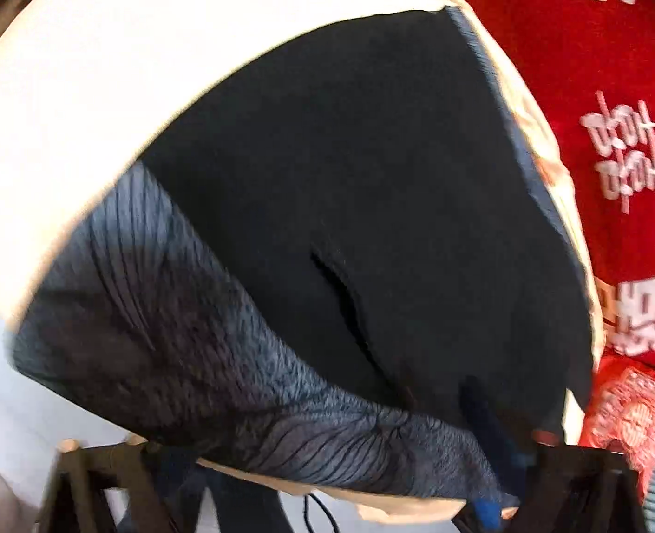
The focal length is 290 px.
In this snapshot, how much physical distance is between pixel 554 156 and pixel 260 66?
0.40m

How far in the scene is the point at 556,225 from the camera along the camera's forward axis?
28.2cm

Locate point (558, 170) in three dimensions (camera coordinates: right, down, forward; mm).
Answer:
(322, -146, 291)

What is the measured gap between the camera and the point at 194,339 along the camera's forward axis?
0.08m

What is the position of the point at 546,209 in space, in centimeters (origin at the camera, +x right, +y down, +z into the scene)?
(26.9, -7.8, 27.4)

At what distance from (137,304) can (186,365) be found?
24 millimetres

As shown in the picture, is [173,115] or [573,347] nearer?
[173,115]

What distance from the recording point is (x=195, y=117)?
90mm

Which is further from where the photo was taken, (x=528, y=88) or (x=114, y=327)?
(x=528, y=88)

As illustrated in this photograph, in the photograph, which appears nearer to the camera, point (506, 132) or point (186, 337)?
point (186, 337)

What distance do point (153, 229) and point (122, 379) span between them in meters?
0.04

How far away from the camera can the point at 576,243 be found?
352 mm

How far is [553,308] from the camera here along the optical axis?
0.24 m

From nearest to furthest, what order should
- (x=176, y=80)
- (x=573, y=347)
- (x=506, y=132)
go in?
(x=176, y=80)
(x=506, y=132)
(x=573, y=347)

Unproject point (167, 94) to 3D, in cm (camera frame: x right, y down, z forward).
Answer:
(-6.7, -7.3, 9.0)

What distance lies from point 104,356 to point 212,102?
9.6cm

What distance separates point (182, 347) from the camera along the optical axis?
2.97 inches

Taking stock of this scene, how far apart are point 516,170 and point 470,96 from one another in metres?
0.10

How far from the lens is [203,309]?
8.1 centimetres

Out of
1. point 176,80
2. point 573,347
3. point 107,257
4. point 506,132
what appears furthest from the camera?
point 573,347

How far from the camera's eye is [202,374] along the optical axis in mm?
78

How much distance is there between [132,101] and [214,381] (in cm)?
11.5

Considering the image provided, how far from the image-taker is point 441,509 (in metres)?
0.23
